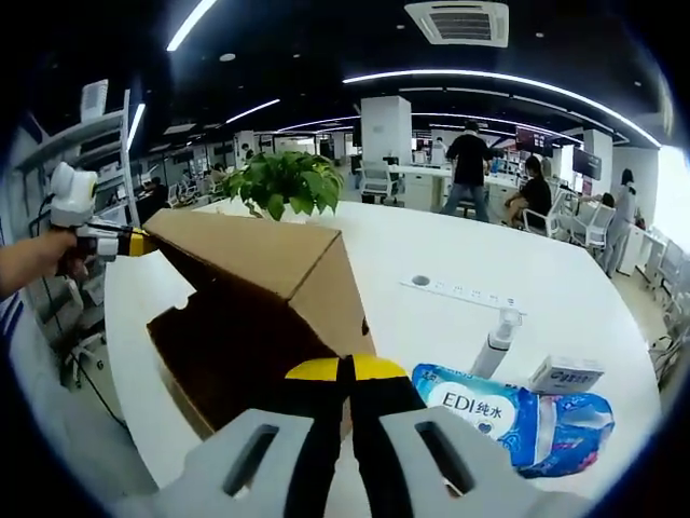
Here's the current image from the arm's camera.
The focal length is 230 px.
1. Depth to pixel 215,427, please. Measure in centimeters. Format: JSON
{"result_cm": 12.9}
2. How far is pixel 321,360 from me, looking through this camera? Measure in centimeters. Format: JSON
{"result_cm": 10.0}
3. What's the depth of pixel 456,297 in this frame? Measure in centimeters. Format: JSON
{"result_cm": 41.7}
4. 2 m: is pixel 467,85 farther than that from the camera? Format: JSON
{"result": true}
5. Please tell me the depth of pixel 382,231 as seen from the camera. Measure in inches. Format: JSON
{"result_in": 30.2}
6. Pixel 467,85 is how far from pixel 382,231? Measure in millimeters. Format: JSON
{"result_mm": 4917}
